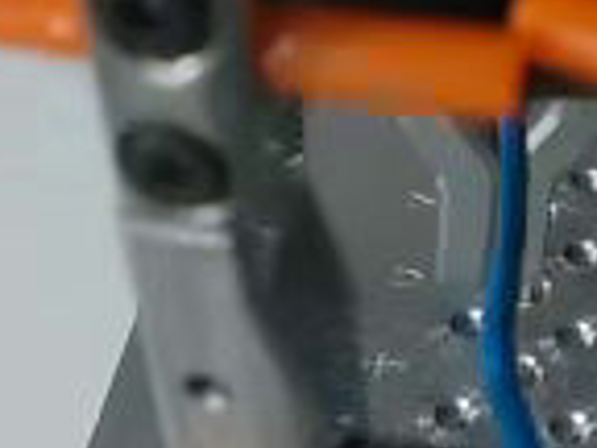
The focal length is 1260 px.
Q1. If you stretched a string from the point at column 412, row 421 straight to the point at column 313, row 35, how long would it be?
A1. 186 mm

Q2. Relative to the camera, is the point at column 313, row 35 farther off than the point at column 412, row 421? (Y/N)
A2. N

Q3. Range to the point at column 114, row 404?
A3. 228 mm

